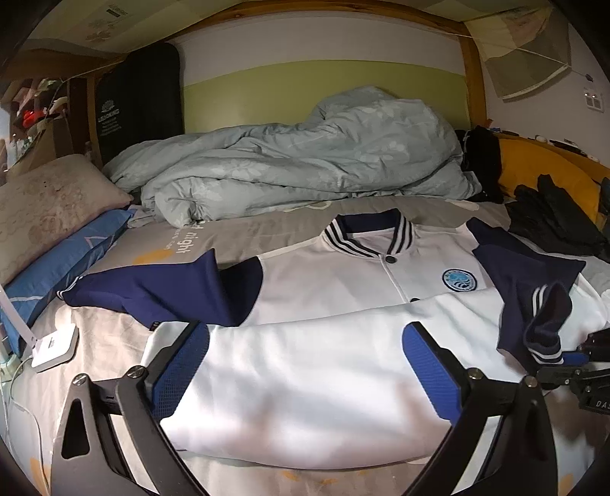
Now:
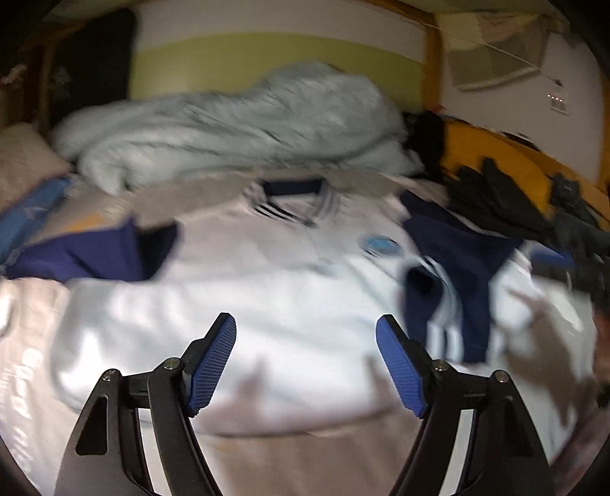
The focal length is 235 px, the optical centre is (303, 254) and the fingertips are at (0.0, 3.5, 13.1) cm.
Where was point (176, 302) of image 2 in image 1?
[273, 346]
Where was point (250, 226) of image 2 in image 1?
[332, 263]
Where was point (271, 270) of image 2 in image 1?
[365, 311]
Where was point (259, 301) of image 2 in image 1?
[358, 343]
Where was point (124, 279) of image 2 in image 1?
[209, 318]
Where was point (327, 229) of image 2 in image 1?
[406, 263]
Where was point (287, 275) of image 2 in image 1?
[381, 315]
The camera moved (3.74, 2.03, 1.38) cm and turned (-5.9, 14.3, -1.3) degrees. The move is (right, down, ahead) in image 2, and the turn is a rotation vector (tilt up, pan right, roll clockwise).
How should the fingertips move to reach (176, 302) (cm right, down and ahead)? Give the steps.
Same point in image 1: (273, 346)
Lens distortion: too large to triangulate
Estimated depth: about 20.0 cm
Right of the camera: about -12.3 cm
Down from the camera: about 4.6 cm
Offset = (right, down, depth) - fingertips = (-12.3, 4.6, 20.0) - (0.0, 3.5, 13.1) = (-12.3, 1.1, 6.9) cm
Between the fingers? no
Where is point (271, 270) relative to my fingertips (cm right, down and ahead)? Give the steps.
Same point in image 1: (365, 311)
Lens distortion: too large to triangulate
Estimated depth: about 24.0 cm
Right of the camera = (x - centre x) * depth / focal length = (271 - 303) * 24.0 / 235 = -3.3 cm
Down from the camera = (y - centre y) * depth / focal length = (270 - 254) * 24.0 / 235 = 1.6 cm
Offset = (right, down, depth) - fingertips = (-3.3, 1.6, 24.0) - (0.0, 3.5, 13.1) = (-3.3, -1.9, 10.9) cm
Between the fingers? no
